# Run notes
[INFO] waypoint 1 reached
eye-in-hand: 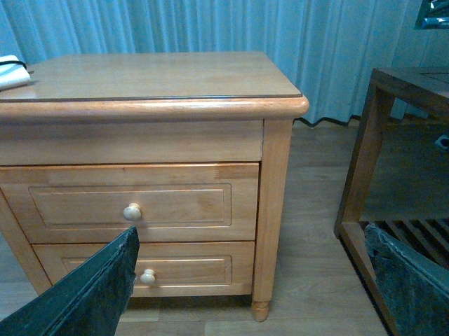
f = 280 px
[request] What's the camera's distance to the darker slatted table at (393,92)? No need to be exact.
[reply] 533 mm.
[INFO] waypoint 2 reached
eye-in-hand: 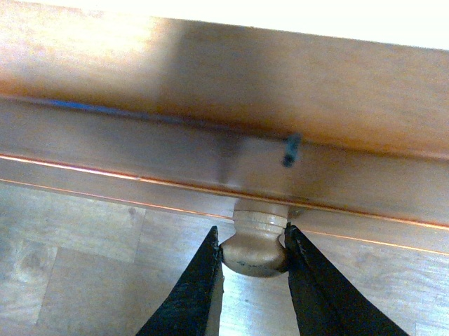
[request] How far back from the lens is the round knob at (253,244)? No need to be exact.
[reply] 84 mm.
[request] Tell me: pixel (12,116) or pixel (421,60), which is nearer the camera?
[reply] Pixel (421,60).
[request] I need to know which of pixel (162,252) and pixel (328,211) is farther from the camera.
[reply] Pixel (162,252).
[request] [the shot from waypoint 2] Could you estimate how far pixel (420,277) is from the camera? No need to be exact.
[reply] 397 mm.
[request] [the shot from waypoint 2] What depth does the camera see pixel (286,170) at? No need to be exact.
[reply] 63 mm.
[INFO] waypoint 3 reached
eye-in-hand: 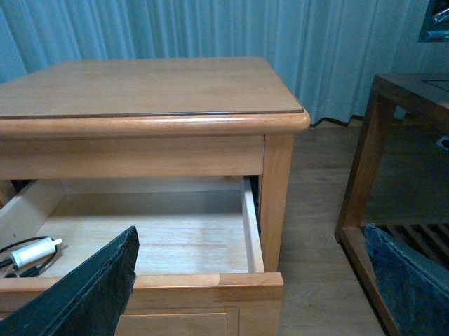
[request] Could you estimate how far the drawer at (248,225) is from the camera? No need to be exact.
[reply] 360 mm.
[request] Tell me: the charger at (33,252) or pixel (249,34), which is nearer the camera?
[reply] The charger at (33,252).
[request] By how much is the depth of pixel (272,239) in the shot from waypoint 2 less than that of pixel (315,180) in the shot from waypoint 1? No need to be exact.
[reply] 994 mm.
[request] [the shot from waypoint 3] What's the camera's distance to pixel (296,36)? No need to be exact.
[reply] 1286 mm.
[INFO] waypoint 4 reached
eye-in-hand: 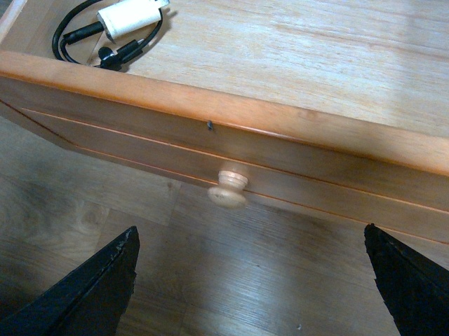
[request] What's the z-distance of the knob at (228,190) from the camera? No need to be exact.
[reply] 157 mm.
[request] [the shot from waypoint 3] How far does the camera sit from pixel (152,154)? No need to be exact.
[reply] 353 mm.
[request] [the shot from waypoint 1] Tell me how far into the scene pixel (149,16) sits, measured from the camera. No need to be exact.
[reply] 1189 mm.
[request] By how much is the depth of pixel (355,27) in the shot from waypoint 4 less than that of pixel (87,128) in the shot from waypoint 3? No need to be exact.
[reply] 90 mm.
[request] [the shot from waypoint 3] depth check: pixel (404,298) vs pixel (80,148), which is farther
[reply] Pixel (80,148).
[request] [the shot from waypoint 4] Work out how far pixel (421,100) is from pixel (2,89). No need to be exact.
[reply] 269 mm.
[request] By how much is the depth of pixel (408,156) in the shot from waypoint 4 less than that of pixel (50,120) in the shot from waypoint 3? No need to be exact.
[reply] 229 mm.
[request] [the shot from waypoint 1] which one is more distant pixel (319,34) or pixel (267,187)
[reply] Pixel (319,34).
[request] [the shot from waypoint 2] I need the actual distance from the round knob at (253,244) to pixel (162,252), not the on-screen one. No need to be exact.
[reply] 359 mm.
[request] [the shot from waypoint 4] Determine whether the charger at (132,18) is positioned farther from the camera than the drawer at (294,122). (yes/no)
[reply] Yes.
